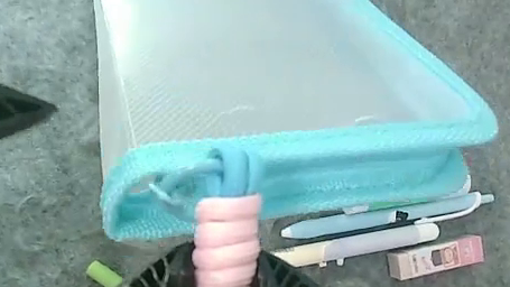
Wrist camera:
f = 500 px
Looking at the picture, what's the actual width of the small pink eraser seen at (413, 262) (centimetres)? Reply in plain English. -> Roughly 1.7 cm.
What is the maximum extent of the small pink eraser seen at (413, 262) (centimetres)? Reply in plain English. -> It's about 6.3 cm long.
